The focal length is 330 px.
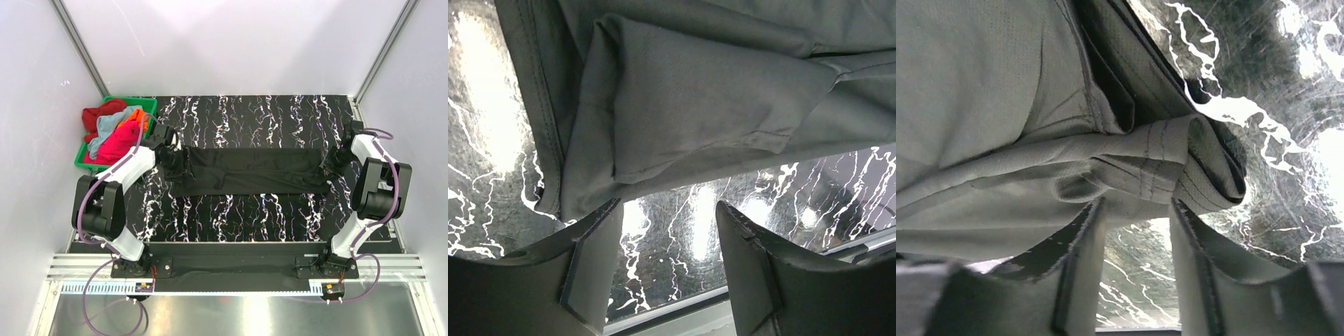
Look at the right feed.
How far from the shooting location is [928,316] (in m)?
0.033

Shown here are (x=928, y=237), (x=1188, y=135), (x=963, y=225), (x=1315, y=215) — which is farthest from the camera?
(x=928, y=237)

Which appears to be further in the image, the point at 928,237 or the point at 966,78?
the point at 928,237

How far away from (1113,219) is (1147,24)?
123mm

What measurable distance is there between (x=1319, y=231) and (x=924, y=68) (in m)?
0.237

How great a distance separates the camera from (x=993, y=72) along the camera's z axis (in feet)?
0.542

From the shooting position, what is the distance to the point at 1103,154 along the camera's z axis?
0.560 ft

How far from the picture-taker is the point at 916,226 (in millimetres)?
280

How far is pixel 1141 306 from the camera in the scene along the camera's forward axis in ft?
1.115

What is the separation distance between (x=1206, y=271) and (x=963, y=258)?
299mm

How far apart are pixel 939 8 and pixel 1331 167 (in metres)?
0.195

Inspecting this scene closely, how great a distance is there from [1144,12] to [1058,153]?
8.5 cm

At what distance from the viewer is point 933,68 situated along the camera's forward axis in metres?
0.176

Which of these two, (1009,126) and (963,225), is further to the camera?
(963,225)

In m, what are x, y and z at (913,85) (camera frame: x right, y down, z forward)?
(-0.114, -0.046, 0.190)

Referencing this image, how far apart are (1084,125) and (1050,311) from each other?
12.1 centimetres

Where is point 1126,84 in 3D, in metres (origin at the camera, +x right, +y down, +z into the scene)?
(0.003, -0.038, 0.149)

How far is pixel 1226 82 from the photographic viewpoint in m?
0.137

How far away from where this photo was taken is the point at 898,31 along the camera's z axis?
16.4 cm

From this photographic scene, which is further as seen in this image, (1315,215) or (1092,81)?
(1315,215)

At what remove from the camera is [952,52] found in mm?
165

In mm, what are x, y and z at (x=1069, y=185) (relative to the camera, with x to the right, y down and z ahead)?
(-30, 10, 202)

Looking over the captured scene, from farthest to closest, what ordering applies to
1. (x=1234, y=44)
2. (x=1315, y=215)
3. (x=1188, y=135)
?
(x=1315, y=215)
(x=1188, y=135)
(x=1234, y=44)
